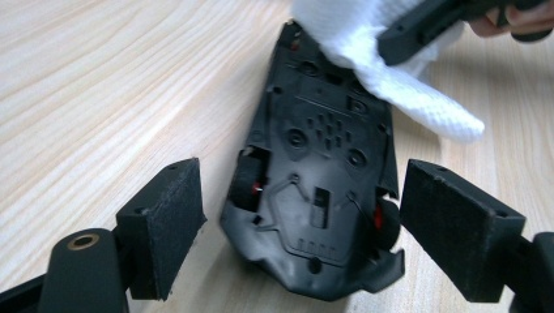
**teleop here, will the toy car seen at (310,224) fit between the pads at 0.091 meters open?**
yes

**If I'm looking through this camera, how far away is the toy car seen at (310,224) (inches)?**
3.6

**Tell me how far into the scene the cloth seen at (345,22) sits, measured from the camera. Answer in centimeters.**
13.7

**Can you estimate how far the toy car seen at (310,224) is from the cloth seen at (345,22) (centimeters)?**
10.1

